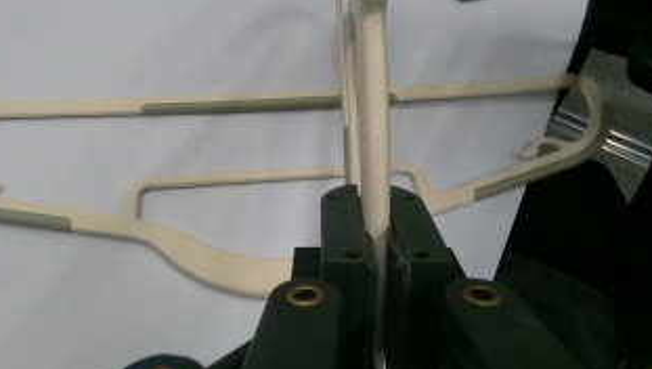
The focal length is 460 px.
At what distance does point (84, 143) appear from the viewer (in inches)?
9.51

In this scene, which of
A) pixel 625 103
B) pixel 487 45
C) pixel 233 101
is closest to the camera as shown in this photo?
pixel 233 101

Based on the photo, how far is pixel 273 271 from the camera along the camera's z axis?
0.679 feet

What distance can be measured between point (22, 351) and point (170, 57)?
0.185 m

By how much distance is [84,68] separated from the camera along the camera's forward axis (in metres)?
0.275

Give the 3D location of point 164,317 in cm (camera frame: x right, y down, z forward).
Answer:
(-6.9, 5.7, 19.2)

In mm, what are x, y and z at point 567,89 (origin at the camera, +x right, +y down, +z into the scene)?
(158, -62, 300)

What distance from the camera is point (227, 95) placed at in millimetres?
268

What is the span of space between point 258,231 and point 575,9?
315 mm

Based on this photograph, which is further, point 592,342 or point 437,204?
point 592,342

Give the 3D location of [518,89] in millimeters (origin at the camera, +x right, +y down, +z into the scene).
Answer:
(125, -62, 297)

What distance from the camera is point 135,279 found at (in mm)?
200

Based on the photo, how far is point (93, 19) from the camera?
0.303 metres

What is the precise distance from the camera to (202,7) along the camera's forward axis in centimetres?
32.2

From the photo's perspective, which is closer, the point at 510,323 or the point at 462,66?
the point at 510,323

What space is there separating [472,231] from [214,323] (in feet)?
0.440

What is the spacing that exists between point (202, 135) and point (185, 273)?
0.275 ft

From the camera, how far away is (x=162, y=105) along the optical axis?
25.7 cm

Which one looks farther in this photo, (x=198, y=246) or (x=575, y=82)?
(x=575, y=82)

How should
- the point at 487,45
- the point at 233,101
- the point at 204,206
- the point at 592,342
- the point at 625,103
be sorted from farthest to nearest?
the point at 625,103, the point at 487,45, the point at 592,342, the point at 233,101, the point at 204,206

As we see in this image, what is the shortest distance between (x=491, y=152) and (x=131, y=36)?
238 mm

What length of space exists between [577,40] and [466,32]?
8.5cm

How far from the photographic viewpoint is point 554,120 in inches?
12.08
